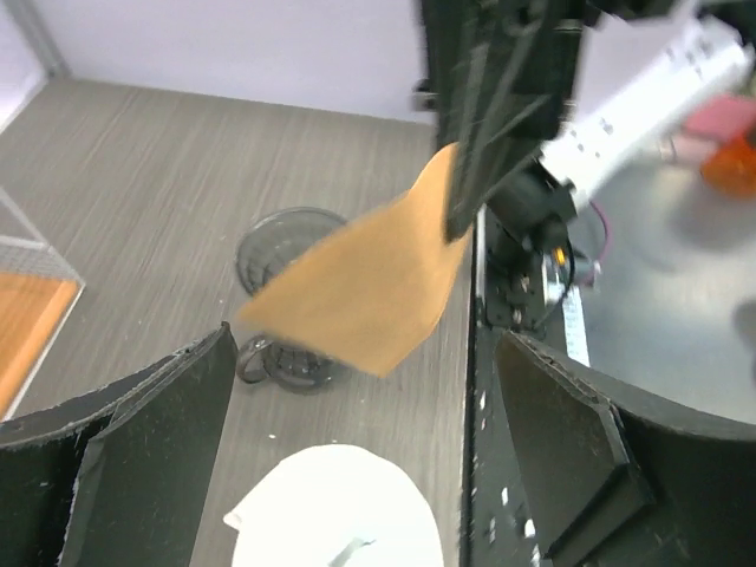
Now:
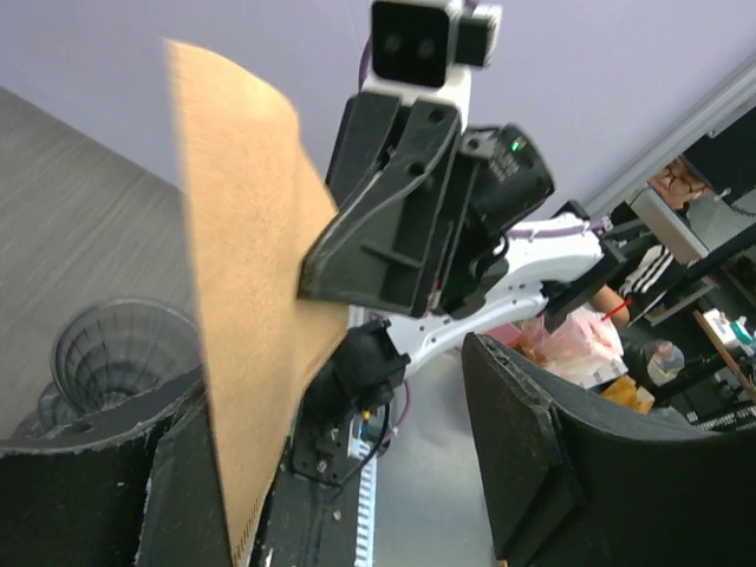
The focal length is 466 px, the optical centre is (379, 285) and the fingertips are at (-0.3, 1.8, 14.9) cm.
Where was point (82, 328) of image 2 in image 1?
[252, 247]
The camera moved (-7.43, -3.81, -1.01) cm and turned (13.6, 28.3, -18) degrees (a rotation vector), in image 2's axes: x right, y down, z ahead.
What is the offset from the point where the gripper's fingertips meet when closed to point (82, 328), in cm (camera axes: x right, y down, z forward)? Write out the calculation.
Match in image 1: (252, 247)
Lens distortion: small
With the camera's turn undone = (252, 247) rotated by (-13.6, -28.3, 18) degrees = (-52, 270)
Parallax in x = -52 - 82 = -134 px
Pixels from centre = -52 - 379 = -431 px
Depth = (focal length * move right - pixels from centre * move ahead) / parallax = (466 * (-7.43) - (-431) * (-1.01)) / (-134) = (-3462.38 - 435.31) / (-134) = -3897.69 / (-134) = 29.1 cm
Right of the camera: about -18.8 cm
Down from the camera: about 2.7 cm
From the fingertips = (right, down, depth) - fingertips = (-18.8, 2.7, 29.1) - (-0.3, 1.8, 14.9) = (-18.5, 0.9, 14.2) cm
Would the fingertips close on that exact spot? no
